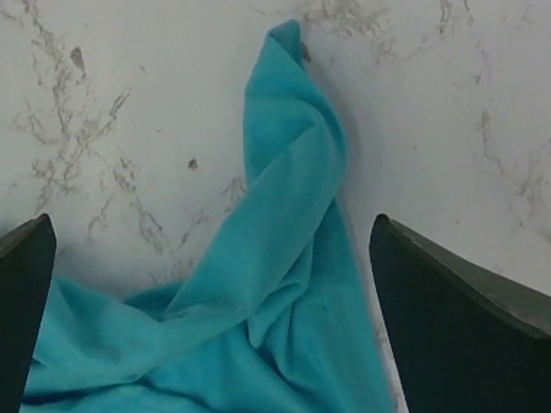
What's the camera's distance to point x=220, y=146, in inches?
11.3 inches

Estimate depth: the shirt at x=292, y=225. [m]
0.252 metres

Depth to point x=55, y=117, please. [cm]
30.7 centimetres

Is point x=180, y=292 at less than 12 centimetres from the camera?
nope

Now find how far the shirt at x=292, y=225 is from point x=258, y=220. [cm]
1.6 centimetres

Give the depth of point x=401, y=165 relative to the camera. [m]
0.272 metres

